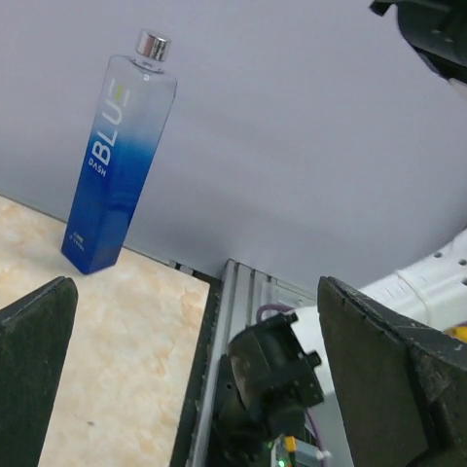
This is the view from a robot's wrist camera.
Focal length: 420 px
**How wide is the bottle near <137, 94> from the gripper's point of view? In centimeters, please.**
7.7 cm.

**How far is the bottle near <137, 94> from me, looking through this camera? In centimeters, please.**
43.9 cm.

